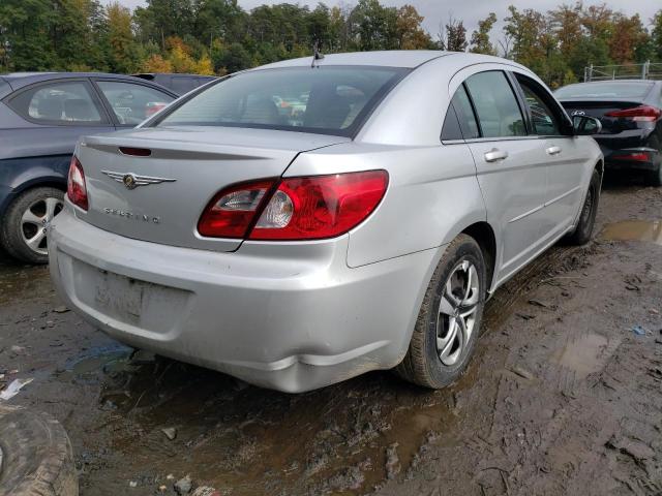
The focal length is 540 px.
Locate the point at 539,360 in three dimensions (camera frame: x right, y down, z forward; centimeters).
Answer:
(112, 60, 287)

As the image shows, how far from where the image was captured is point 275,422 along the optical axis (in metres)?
2.35

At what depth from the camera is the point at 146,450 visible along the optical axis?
85.5 inches

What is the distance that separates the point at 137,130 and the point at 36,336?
1567 mm

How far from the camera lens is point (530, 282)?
159 inches

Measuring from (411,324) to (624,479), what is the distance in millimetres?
948

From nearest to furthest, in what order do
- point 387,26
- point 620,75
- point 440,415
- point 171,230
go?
point 171,230 < point 440,415 < point 620,75 < point 387,26

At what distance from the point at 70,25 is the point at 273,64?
5722 centimetres

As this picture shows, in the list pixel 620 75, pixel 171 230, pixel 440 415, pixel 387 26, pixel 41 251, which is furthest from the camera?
pixel 387 26

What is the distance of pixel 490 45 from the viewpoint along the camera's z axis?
1612 inches

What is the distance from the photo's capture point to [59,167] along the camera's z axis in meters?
4.38

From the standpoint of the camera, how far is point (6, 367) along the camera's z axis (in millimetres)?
2871

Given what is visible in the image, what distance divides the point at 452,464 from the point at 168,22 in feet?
287

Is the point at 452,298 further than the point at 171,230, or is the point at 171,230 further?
the point at 452,298

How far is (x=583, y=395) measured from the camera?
8.27 feet

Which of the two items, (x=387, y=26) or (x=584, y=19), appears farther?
(x=387, y=26)

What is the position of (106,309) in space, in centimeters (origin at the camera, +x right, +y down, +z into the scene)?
(-91, 25, 216)

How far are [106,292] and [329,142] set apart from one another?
1.07 meters

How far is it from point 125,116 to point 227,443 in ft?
12.5

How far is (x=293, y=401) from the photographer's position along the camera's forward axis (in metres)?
2.50

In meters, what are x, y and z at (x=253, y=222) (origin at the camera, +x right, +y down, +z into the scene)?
(-0.26, -0.09, 1.84)

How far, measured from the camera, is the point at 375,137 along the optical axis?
212 centimetres
